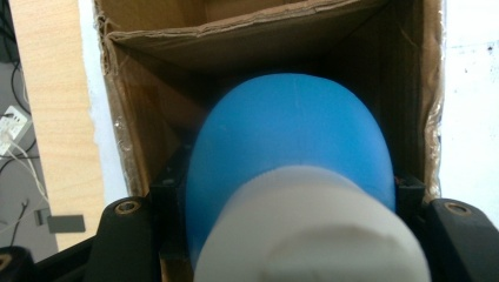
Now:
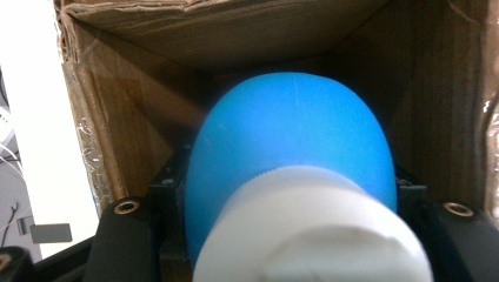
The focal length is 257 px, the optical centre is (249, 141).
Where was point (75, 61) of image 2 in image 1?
[114, 74]
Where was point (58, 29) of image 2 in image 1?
[101, 50]
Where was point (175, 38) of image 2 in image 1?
[187, 52]
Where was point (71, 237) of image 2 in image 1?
[84, 228]
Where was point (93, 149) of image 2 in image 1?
[125, 141]
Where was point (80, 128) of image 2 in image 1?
[116, 124]
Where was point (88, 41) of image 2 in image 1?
[122, 58]
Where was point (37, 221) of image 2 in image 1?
[53, 212]
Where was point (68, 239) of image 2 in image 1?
[82, 229]
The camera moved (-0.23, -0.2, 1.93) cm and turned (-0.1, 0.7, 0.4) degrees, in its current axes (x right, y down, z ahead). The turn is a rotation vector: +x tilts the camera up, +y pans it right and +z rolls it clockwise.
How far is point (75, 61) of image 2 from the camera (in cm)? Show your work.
Match in image 1: (114, 74)
Lens distortion: small
With the camera's turn undone = (114, 74) rotated by (0.1, -0.7, -0.4) degrees = (109, 74)
Disparity in x = 109 - 75 = 34 px
Pixels from centre = 109 - 249 = -140 px
Depth = (focal length · move right - pixels from centre · move ahead) / disparity = (257 · (-0.23) - (-140) · 1.93) / 34 = (-59.11 - (-270.2)) / 34 = 211.09 / 34 = 6.2 cm
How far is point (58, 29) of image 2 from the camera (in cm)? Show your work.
Match in image 1: (101, 50)
Lens distortion: small
With the camera's turn undone = (101, 50) rotated by (0.1, -0.7, -0.4) degrees = (96, 50)
Disparity in x = 96 - 58 = 38 px
Pixels from centre = 96 - 249 = -153 px
Depth = (focal length · move right - pixels from centre · move ahead) / disparity = (257 · (-0.23) - (-153) · 1.93) / 38 = (-59.11 - (-295.29)) / 38 = 236.18 / 38 = 6.2 cm
